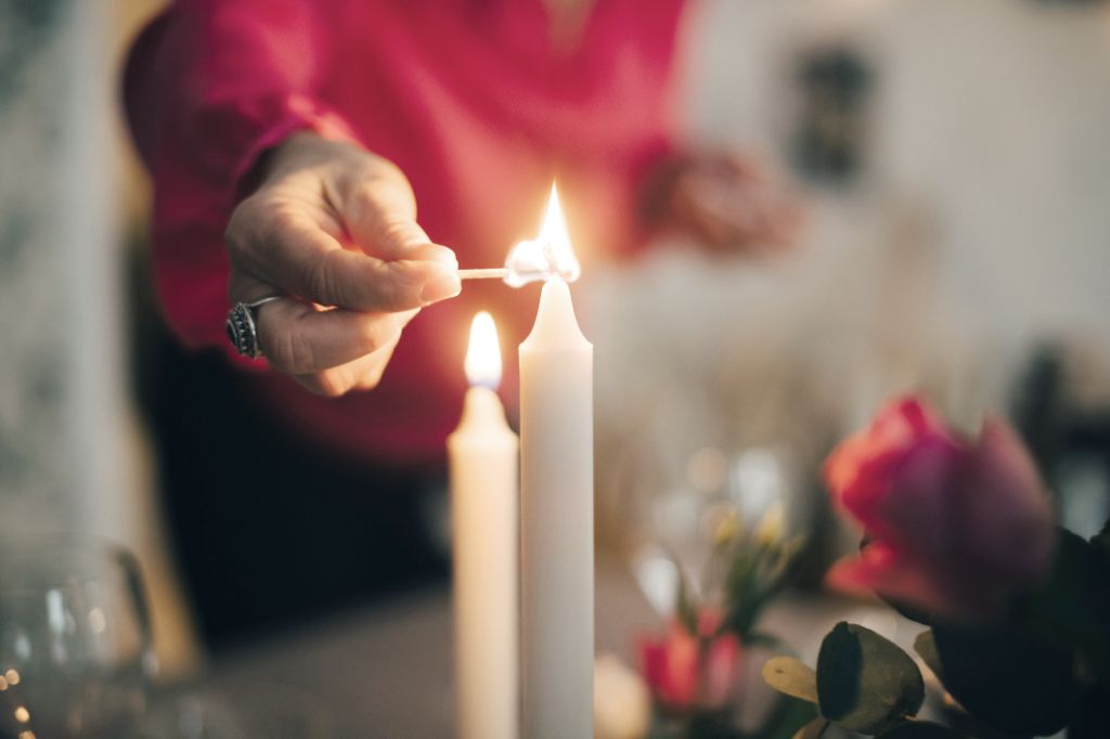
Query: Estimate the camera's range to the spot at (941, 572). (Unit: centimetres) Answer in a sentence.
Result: Judging by eye, the spot at (941, 572) is 33.2 centimetres from the camera.
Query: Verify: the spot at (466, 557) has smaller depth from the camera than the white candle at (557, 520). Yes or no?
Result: No.
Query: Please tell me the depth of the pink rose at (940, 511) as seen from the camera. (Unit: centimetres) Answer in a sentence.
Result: The camera sees the pink rose at (940, 511) at a depth of 33.3 centimetres.
